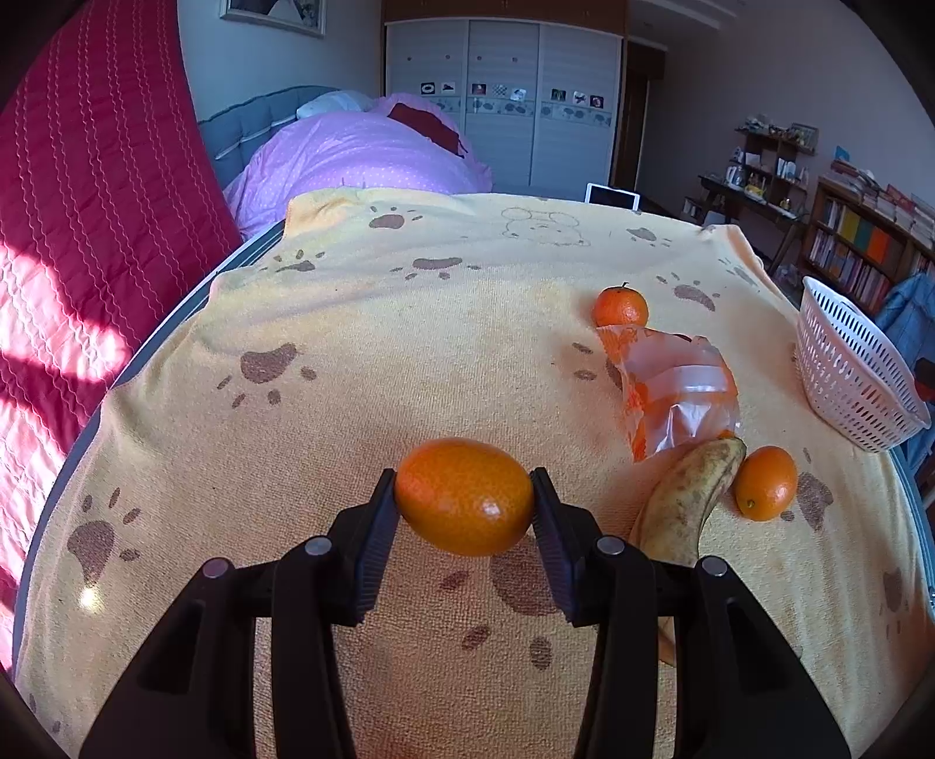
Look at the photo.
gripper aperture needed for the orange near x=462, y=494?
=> about 43 millimeters
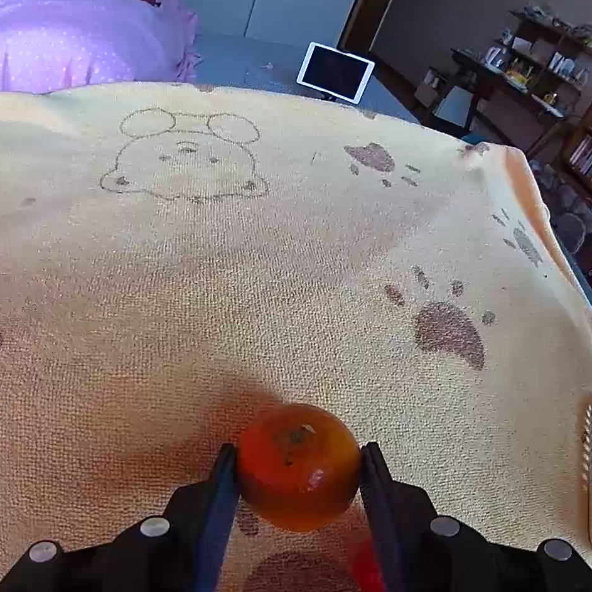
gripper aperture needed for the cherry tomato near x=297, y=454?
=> about 36 millimeters
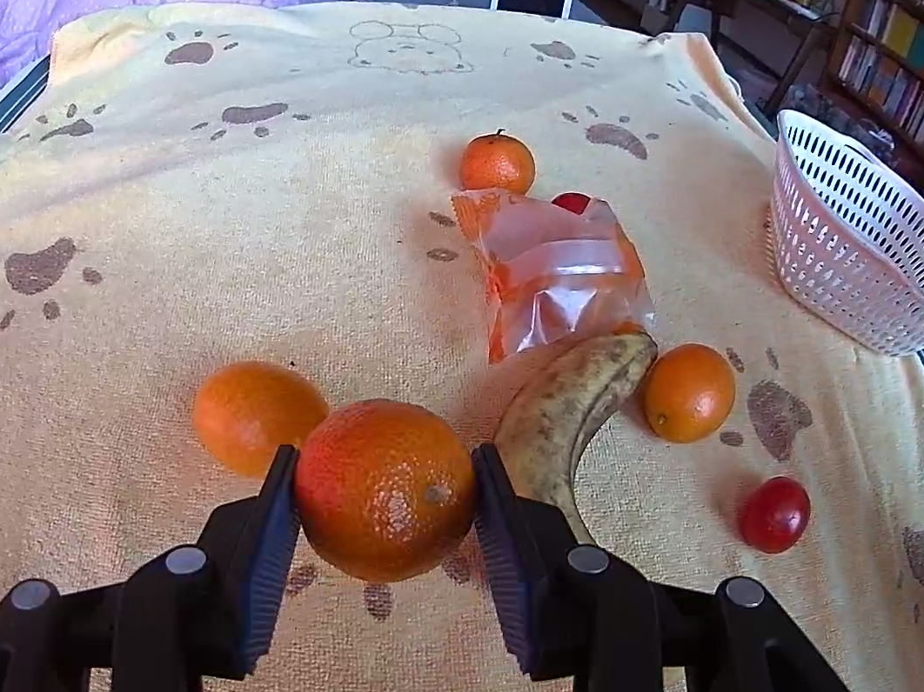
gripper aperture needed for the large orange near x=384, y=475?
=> about 35 millimeters
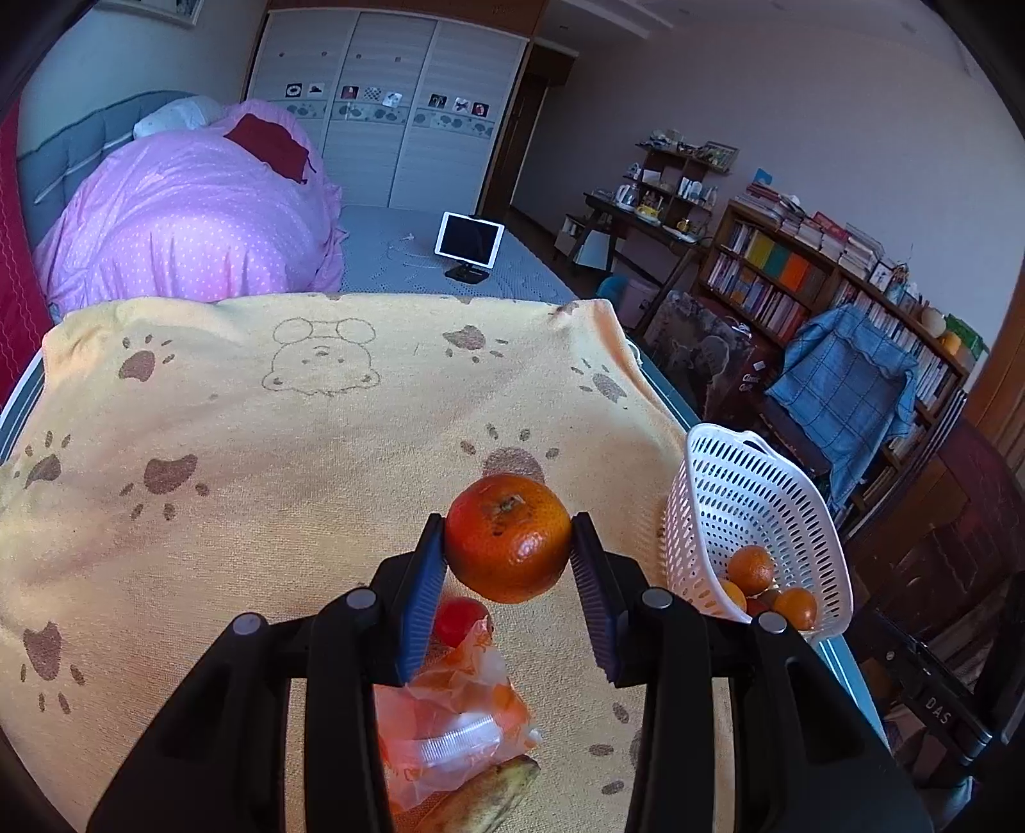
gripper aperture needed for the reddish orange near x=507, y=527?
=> about 36 millimeters
